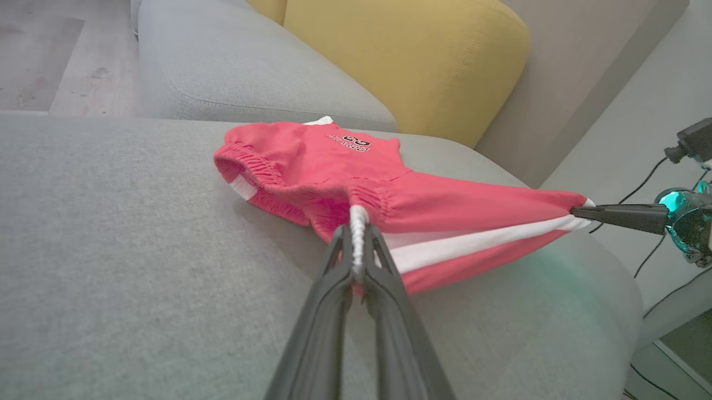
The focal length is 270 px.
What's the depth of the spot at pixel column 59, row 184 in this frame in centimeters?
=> 17.9
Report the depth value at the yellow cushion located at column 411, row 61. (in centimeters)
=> 75.2
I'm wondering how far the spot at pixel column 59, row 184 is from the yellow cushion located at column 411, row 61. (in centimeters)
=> 78.7
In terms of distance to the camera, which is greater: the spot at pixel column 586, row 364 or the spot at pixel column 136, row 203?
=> spot at pixel column 586, row 364
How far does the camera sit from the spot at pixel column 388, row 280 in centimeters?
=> 7.9
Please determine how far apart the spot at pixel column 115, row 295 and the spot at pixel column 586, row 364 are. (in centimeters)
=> 37.3
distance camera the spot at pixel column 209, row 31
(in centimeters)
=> 66.7
